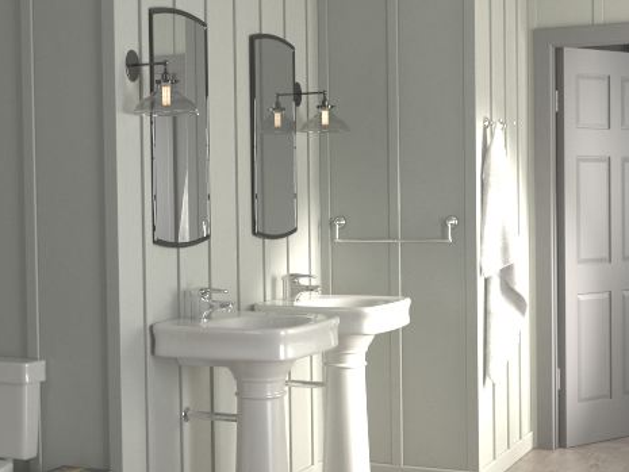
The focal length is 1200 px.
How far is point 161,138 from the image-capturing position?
429 cm

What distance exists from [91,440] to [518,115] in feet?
9.69

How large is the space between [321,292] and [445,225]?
2.26 ft

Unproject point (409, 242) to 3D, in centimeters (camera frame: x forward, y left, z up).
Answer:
(551, -43, -3)

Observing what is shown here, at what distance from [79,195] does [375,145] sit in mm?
1831

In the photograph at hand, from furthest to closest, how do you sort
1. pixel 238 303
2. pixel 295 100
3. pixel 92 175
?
pixel 295 100 > pixel 238 303 > pixel 92 175

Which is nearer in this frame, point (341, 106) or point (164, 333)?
point (164, 333)

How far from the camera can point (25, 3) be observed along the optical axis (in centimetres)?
417

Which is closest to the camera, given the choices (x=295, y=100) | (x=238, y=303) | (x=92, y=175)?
(x=92, y=175)

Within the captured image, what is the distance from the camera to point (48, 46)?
4.15 m

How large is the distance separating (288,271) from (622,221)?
7.21 feet

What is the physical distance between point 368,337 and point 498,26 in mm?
1738

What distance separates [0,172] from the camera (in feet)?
14.0

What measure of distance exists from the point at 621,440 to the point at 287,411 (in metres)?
2.17

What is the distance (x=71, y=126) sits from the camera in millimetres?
4124

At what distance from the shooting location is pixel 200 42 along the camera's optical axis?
4.56 meters

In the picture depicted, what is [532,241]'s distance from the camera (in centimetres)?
631

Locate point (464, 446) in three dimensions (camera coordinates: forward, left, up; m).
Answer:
(5.44, -0.68, -0.96)

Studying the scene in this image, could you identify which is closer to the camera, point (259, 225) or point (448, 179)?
point (259, 225)

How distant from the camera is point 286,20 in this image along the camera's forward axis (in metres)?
5.28

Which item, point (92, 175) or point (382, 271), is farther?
point (382, 271)

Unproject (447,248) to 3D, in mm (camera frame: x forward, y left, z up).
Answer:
(5440, -599, -55)

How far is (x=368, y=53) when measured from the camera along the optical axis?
18.2ft
